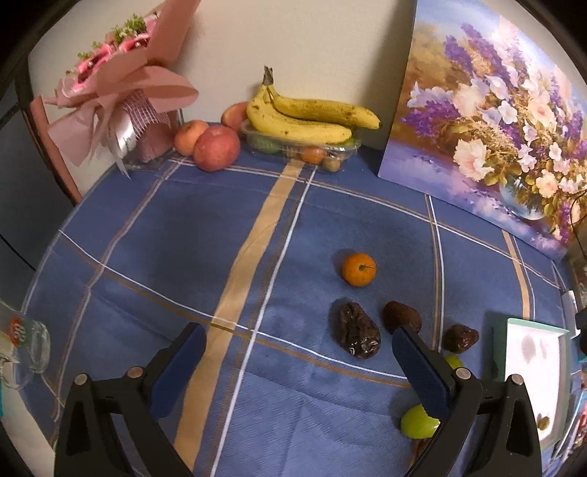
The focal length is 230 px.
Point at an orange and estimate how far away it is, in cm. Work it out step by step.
Position in the image: (359, 269)
Edges: (359, 253), (359, 286)
Span in the image = 286 - 253 = 33 px
True span ~ 3.3 cm
Distance = focal length * true span / span in the image = 230 * 3.3 / 33 = 23.0 cm
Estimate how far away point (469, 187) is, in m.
0.29
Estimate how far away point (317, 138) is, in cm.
29.1
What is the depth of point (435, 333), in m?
0.21
